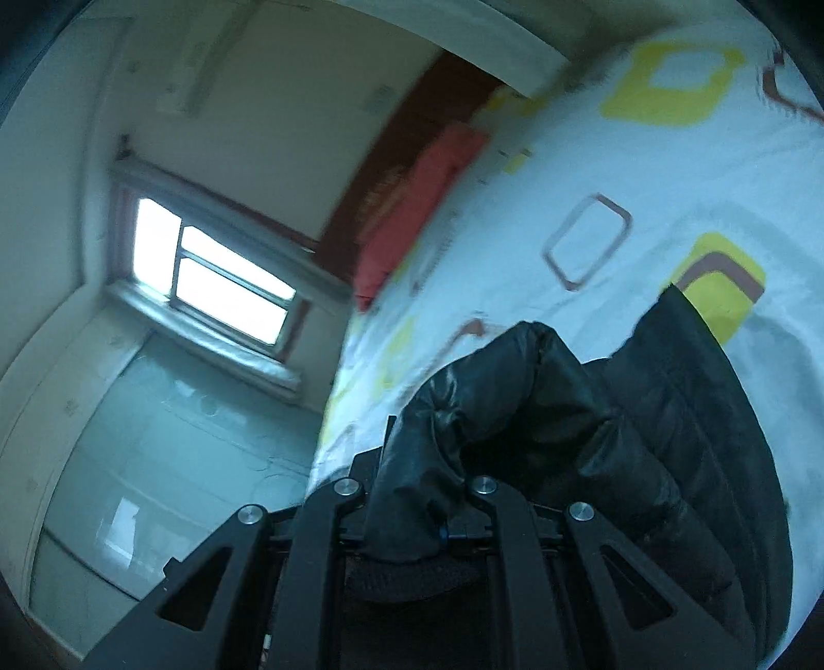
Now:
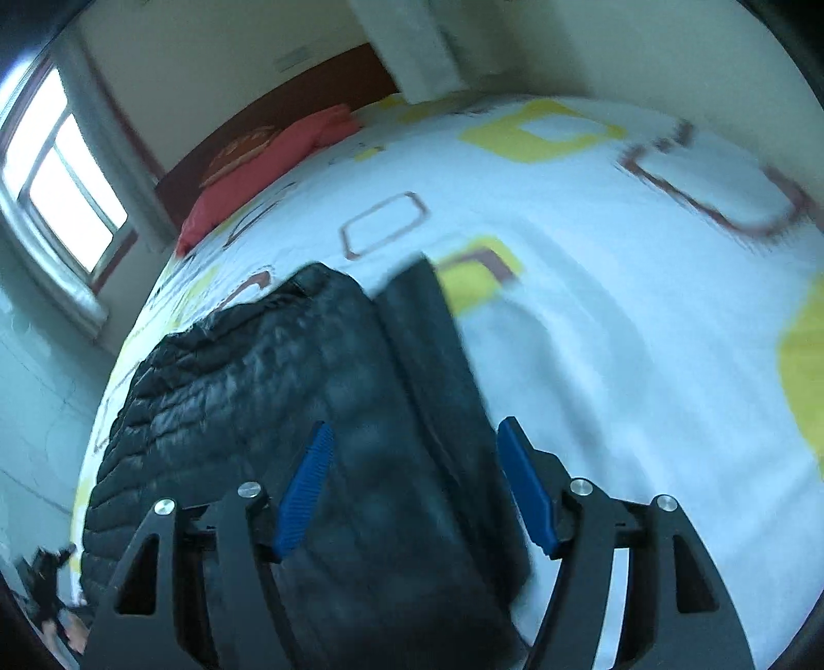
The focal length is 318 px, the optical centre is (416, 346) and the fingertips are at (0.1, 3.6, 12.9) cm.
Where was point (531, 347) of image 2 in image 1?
[795, 372]
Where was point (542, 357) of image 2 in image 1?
[808, 383]
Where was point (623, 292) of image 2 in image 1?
out of view
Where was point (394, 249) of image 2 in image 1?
[616, 268]
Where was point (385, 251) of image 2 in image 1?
[607, 272]
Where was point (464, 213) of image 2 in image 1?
[665, 208]
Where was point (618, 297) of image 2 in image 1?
out of view
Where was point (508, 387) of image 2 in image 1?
[780, 424]
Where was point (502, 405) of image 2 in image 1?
[777, 447]
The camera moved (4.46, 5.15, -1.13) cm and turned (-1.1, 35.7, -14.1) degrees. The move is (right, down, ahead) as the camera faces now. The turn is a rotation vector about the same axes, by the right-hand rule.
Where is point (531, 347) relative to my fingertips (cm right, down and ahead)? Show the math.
In image 1: (795, 372)
Lens distortion: too large to triangulate
Depth ~ 18.7 cm
Right of the camera ~ 7.1 cm
Down from the camera ~ 0.1 cm
Offset = (right, down, depth) - fingertips = (7.1, 0.1, 18.7) - (0.1, 3.6, 12.9) = (7.0, -3.5, 5.8) cm
Between the fingers? no
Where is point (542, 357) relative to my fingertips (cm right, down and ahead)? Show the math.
In image 1: (808, 383)
Lens distortion: too large to triangulate
Depth ~ 18.0 cm
Right of the camera ~ 7.5 cm
Down from the camera ~ 0.7 cm
Offset = (right, down, depth) - fingertips = (7.5, 0.7, 18.0) - (0.1, 3.6, 12.9) = (7.4, -2.9, 5.1) cm
Between the fingers? no
